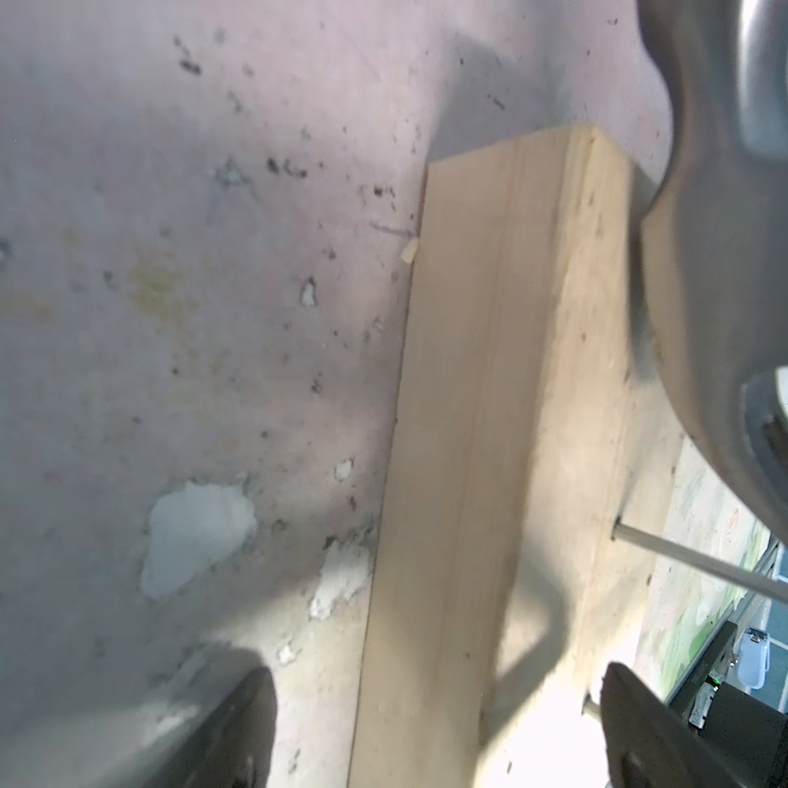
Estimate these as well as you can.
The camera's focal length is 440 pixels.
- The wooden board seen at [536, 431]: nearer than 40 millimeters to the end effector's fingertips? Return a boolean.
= false
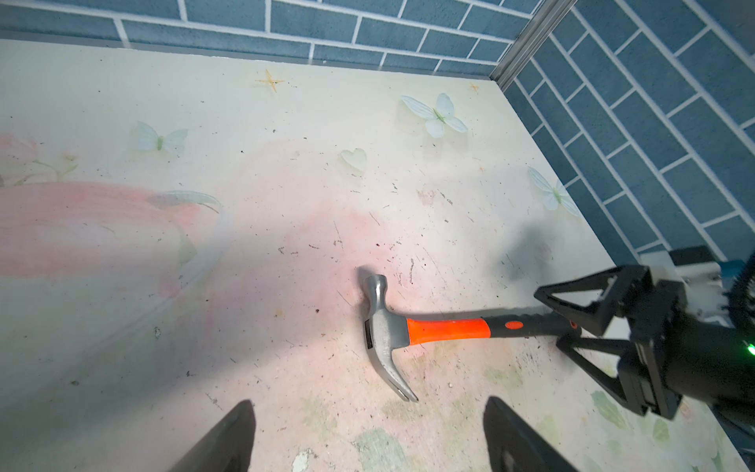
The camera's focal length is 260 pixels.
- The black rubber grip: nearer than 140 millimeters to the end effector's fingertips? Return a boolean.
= false
